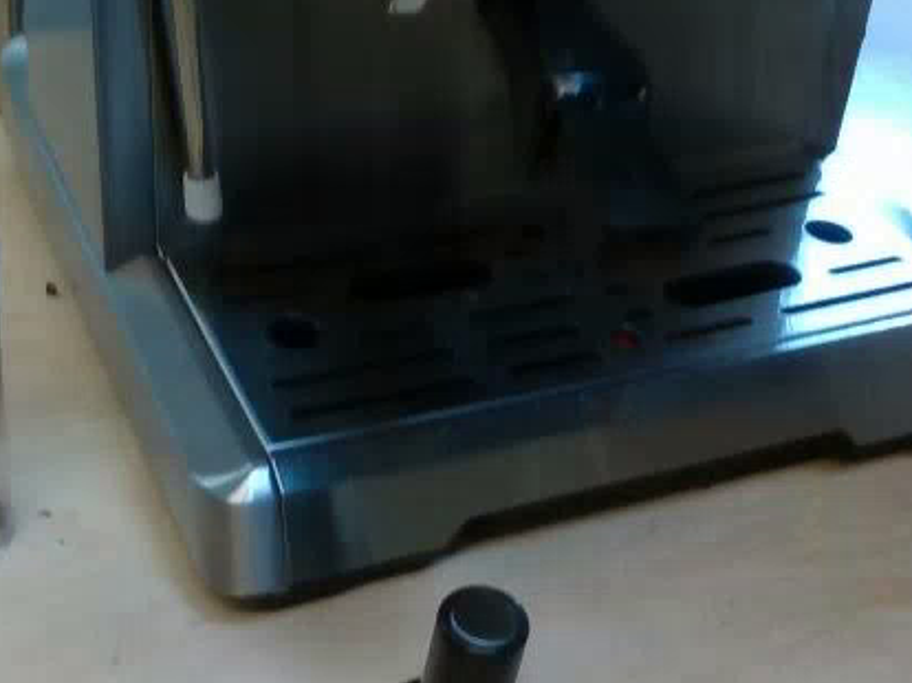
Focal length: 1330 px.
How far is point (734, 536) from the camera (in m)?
0.477
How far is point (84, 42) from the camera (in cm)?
43.5
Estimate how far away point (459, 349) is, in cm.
45.1
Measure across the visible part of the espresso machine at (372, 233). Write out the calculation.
Physical span ≈ 32.3 cm
Opposite edges: (82, 308), (844, 113)
Span in pixels = √((844 − 82)² + (308 − 113)²) = 787 px
